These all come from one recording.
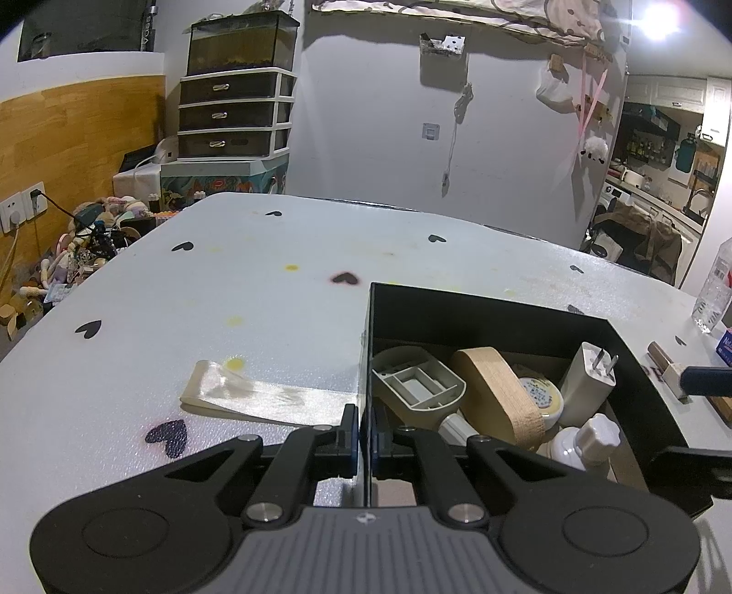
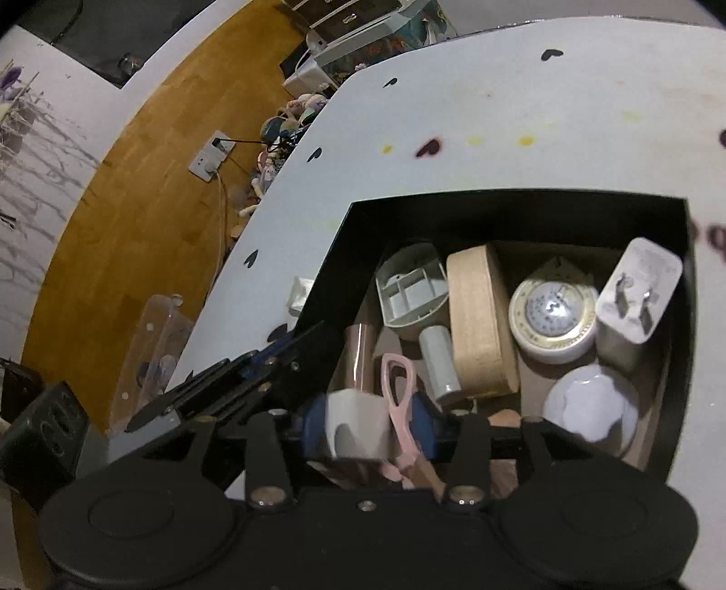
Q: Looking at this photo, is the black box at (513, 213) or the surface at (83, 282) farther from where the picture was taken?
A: Looks like the surface at (83, 282).
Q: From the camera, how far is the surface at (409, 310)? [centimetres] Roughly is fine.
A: I'd estimate 21 cm.
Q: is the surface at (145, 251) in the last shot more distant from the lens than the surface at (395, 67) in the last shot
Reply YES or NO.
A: YES.
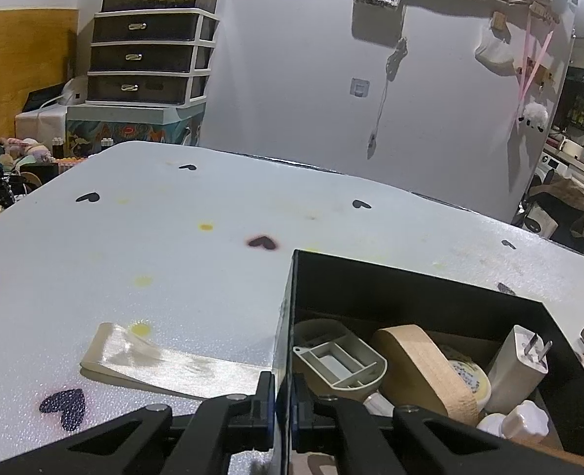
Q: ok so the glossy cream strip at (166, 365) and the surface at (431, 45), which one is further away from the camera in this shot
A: The surface at (431, 45) is more distant.
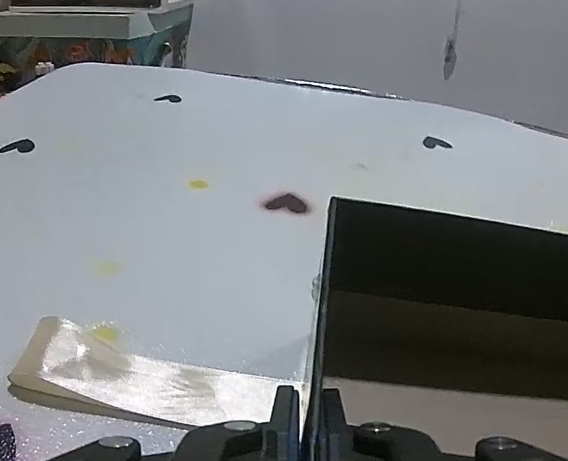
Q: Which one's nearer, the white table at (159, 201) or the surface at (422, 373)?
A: The surface at (422, 373) is closer.
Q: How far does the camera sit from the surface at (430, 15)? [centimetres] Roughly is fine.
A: Somewhere near 105 cm.
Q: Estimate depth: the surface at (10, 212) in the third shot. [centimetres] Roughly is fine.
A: 32 cm or so.
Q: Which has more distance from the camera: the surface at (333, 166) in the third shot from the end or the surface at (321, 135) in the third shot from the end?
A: That would be the surface at (321, 135) in the third shot from the end.
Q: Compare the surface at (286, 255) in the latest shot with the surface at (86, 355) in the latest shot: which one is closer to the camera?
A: The nearer one is the surface at (86, 355) in the latest shot.
